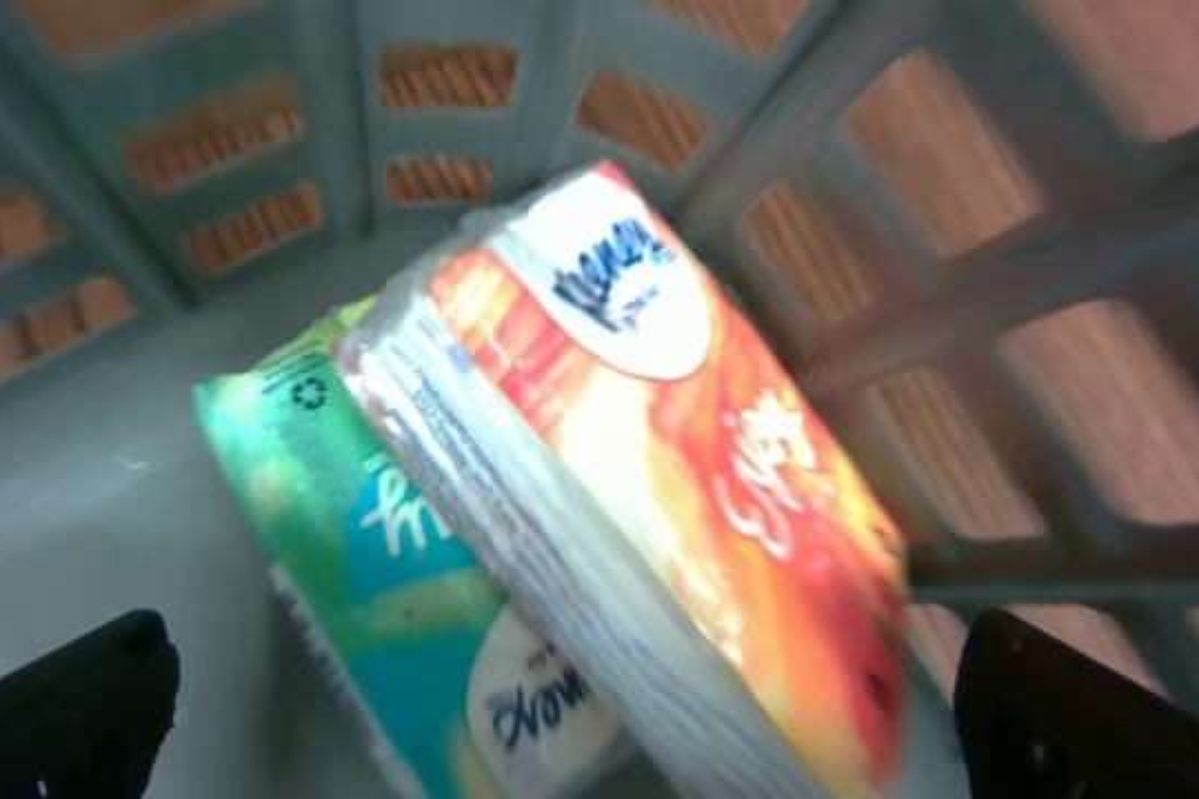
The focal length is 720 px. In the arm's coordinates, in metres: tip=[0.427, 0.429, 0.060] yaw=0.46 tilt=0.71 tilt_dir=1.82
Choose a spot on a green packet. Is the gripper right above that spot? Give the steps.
Green packet: pixel (427, 642)
Going straight down, the gripper lands at: (518, 653)
Offset right in the image ≈ -0.013 m
Offset up in the image ≈ 0.001 m
Image right, in the arm's axes = (cos(yaw), sin(yaw)) = (cos(0.46), sin(0.46)) = (0.896, 0.444)
Image up, in the arm's axes = (-sin(yaw), cos(yaw)) = (-0.444, 0.896)
Move = offset right × image right + offset up × image up = -0.013 × (0.896, 0.444) + 0.001 × (-0.444, 0.896) = (-0.012, -0.005) m
New position = tip + move = (0.427, 0.429) + (-0.012, -0.005) = (0.415, 0.424) m
Length of the move = √((-0.012)² + (-0.005)²) = 0.013 m
Lined up (within 0.02 m)? 0.013 < 0.02, so yes
